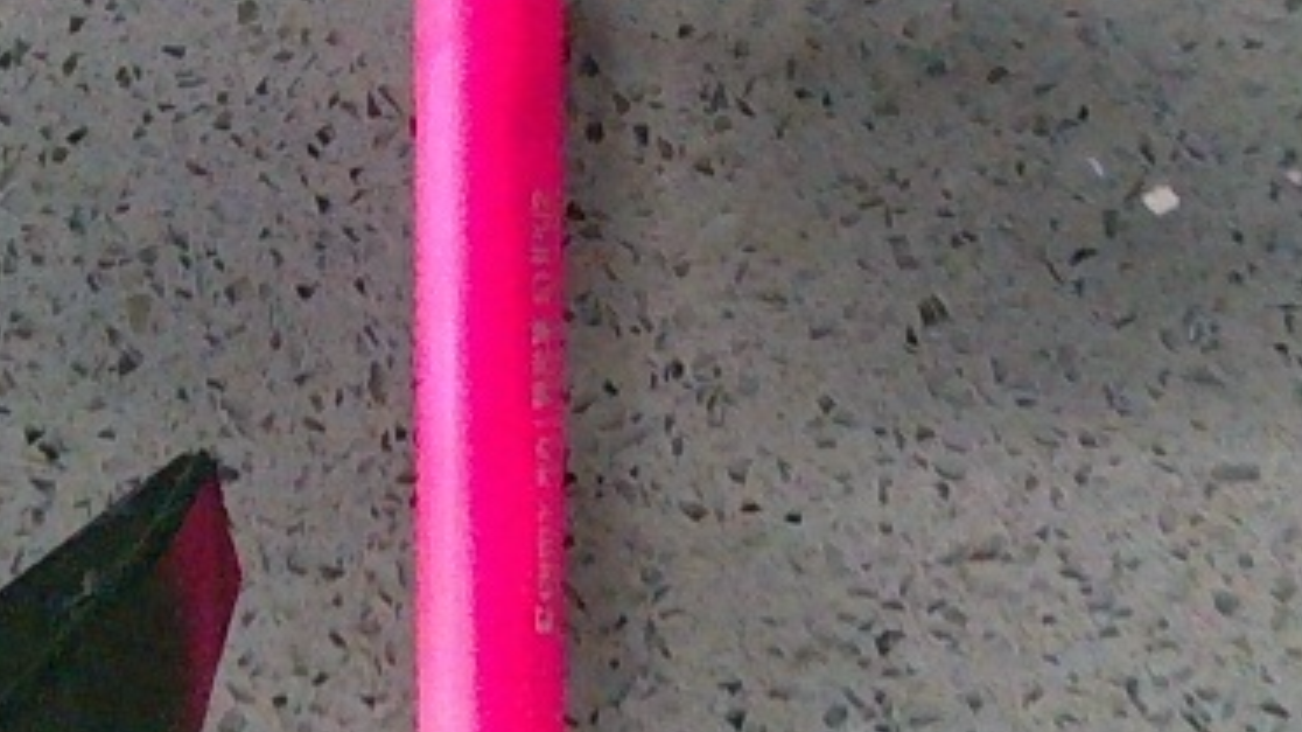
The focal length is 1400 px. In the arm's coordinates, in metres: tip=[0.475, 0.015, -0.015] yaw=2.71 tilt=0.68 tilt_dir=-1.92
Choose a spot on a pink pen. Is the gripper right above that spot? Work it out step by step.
Pink pen: at (488, 5)
Going straight down, the gripper lands at: (764, 467)
Gap right in the picture ≈ -0.028 m
Gap up in the picture ≈ 0.046 m
Picture right, in the arm's axes = (cos(yaw), sin(yaw)) = (cos(2.71), sin(2.71)) = (-0.908, 0.418)
Picture up, in the arm's axes = (-sin(yaw), cos(yaw)) = (-0.418, -0.908)
Move = gap right × picture right + gap up × picture up = -0.028 × (-0.908, 0.418) + 0.046 × (-0.418, -0.908) = (0.006, -0.053) m
New position = tip + move = (0.475, 0.015) + (0.006, -0.053) = (0.481, -0.038) m
Distance to move = √(0.006² + (-0.053)²) = 0.053 m
Lined up (within 0.02 m)? 0.053 ≥ 0.02, so no
